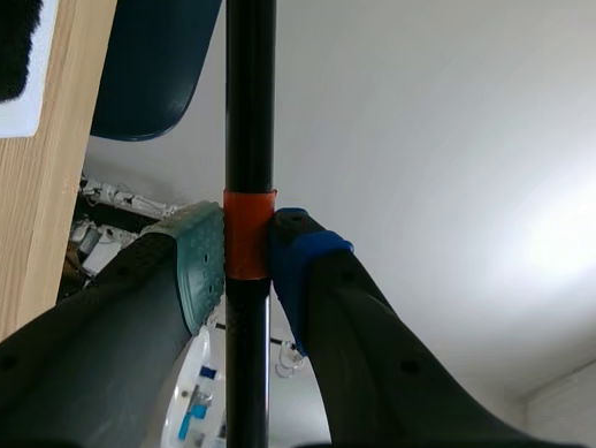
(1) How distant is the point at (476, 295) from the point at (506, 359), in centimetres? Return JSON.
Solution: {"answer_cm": 57.4}
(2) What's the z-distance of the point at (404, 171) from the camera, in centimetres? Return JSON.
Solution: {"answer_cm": 148.6}
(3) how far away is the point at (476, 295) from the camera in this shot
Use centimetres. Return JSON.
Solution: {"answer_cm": 191.6}
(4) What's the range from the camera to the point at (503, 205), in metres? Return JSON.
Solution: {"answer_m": 1.541}
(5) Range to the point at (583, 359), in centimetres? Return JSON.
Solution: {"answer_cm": 213.9}
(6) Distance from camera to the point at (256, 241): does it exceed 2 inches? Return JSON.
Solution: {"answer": true}
